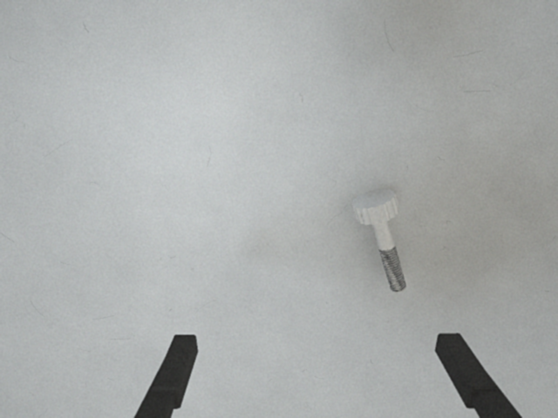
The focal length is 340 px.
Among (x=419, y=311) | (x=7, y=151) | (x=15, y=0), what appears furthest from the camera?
(x=419, y=311)

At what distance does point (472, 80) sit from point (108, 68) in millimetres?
150

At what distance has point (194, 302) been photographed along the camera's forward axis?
17.9 centimetres

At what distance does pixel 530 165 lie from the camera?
6.14 inches

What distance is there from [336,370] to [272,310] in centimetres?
5.6

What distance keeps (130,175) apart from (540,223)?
0.197 meters

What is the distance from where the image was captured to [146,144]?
14.9 cm

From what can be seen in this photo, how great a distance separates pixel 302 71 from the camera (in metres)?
0.140

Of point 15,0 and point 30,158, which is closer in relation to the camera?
point 15,0

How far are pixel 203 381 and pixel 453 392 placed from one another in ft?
0.491

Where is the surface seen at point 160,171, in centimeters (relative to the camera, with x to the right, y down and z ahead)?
(-5.3, -1.7, 15.3)

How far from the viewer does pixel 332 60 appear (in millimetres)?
138

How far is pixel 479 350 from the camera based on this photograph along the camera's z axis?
194mm

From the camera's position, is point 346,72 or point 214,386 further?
point 214,386

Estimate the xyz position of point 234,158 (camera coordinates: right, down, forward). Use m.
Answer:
(-0.020, -0.022, 0.152)

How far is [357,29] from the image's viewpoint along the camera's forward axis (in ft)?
0.442

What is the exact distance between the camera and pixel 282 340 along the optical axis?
0.189 m

